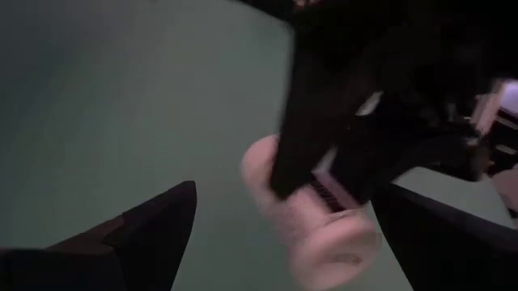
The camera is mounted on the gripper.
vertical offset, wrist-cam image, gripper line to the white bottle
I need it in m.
down by 0.006
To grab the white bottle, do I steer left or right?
right
